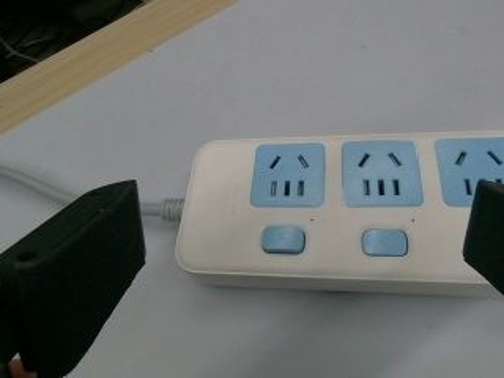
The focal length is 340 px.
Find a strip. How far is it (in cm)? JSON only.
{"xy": [370, 208], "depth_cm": 14.7}
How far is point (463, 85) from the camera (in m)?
0.204
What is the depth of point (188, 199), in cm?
16.6
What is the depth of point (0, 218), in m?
0.215
